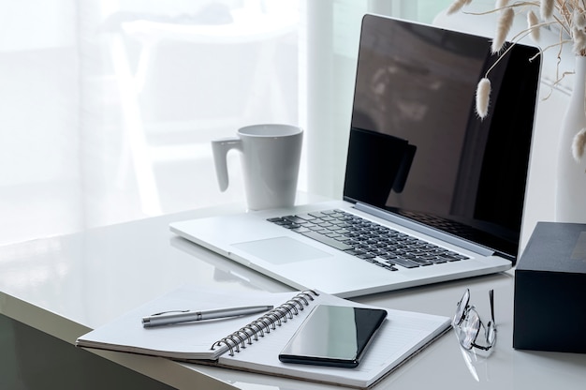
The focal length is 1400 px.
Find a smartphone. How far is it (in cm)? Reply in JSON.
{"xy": [333, 336], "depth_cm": 133.0}
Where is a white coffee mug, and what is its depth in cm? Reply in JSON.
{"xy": [263, 163], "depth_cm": 177.8}
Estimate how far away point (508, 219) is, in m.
1.562
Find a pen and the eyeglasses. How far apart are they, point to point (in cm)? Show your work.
Pen: at (199, 315), depth ≈ 138.7 cm
Eyeglasses: at (474, 324), depth ≈ 136.6 cm
Difference across the image ≈ 26.9 cm
Depth difference = 138.7 - 136.6 = 2.1 cm
Straight-line distance = sqrt(difference across the image^2 + depth difference^2) = sqrt(26.9^2 + 2.1^2) = 27.0 cm
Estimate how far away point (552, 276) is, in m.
1.315
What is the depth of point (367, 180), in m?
1.797
